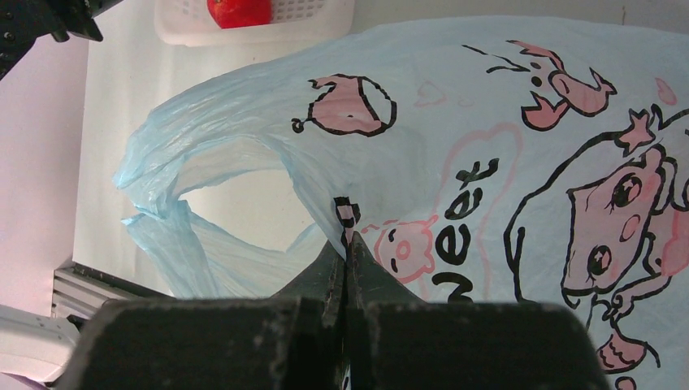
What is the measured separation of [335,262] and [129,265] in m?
0.65

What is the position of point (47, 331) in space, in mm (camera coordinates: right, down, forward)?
(-353, 159, 407)

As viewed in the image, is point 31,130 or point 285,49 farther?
point 31,130

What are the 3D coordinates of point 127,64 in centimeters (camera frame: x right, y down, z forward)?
(-40.0, -24.0, 62.8)

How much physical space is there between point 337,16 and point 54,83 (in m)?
0.65

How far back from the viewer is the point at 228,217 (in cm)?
51.6

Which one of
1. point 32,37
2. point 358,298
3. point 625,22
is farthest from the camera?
point 625,22

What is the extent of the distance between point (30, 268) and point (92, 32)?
0.66 meters

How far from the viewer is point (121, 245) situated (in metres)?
0.63

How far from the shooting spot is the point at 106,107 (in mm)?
656

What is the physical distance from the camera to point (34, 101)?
0.66 m

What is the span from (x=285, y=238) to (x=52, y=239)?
58.3 centimetres

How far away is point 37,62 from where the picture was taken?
0.65 m

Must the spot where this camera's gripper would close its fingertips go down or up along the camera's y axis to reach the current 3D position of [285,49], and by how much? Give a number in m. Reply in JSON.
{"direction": "up", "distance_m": 0.217}

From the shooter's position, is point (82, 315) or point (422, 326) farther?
point (82, 315)

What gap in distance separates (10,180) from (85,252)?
7.16 inches

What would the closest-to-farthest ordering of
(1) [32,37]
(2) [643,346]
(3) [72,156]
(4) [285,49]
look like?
1. (1) [32,37]
2. (2) [643,346]
3. (4) [285,49]
4. (3) [72,156]

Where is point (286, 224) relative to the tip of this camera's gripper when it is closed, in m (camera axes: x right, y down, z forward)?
(-0.081, 0.020, 0.321)

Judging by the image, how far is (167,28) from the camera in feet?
1.41

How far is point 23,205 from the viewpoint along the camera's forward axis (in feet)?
2.19

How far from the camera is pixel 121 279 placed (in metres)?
0.63

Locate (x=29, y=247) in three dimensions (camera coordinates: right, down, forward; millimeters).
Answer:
(-629, 100, 685)

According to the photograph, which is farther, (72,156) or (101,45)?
(72,156)

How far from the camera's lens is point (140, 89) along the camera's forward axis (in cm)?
61.0

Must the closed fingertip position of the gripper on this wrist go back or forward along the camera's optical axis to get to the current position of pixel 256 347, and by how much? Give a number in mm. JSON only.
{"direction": "back", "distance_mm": 118}

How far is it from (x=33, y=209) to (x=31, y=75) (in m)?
0.26

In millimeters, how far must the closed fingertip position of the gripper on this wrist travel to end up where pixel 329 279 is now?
58
